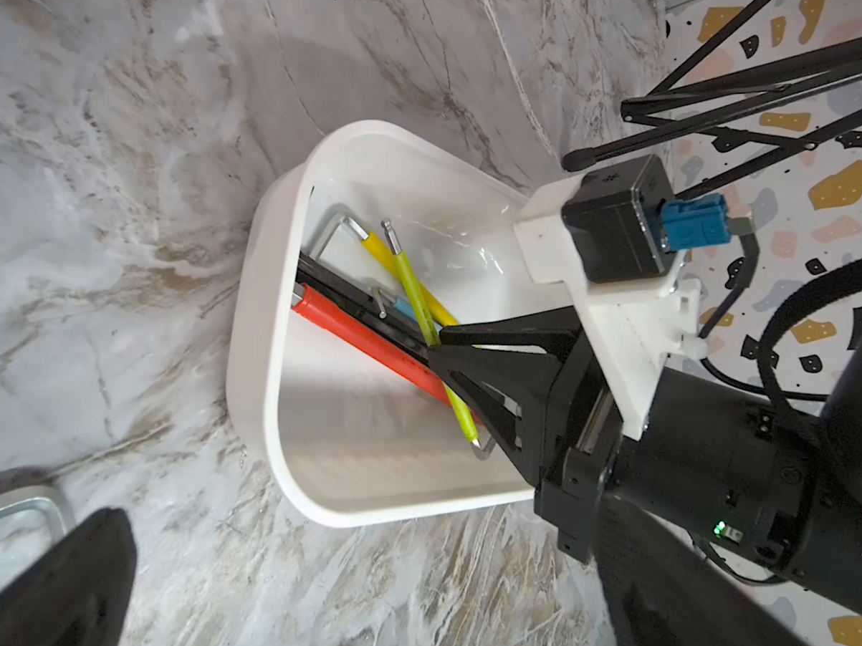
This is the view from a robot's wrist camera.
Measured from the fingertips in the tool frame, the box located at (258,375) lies 4 cm to the left, 3 cm down and 8 cm forward.
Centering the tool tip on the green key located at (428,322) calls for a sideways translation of 4 cm to the right.
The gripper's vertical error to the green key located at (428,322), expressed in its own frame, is 8 cm down.
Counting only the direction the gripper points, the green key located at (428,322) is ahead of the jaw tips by 18 cm.
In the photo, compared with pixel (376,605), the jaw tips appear higher.
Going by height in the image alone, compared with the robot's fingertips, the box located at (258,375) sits higher.
